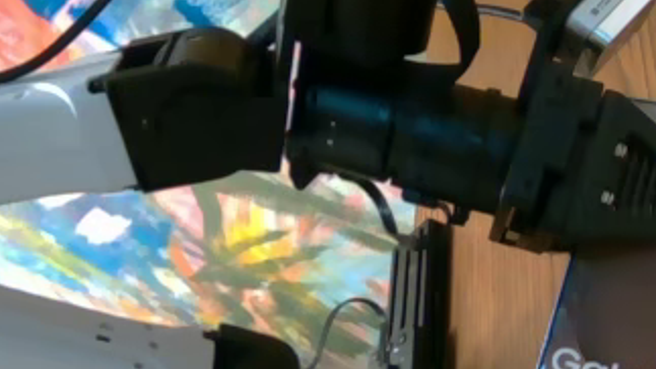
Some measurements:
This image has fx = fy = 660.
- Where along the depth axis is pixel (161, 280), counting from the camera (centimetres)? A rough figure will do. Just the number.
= 151
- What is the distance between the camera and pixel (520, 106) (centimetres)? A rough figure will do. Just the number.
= 29
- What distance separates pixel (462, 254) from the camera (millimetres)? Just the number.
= 515
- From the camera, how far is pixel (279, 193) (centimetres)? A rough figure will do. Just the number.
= 122
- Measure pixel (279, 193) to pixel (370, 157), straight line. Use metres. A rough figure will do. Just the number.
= 0.93
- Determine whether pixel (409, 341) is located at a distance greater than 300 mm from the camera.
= yes
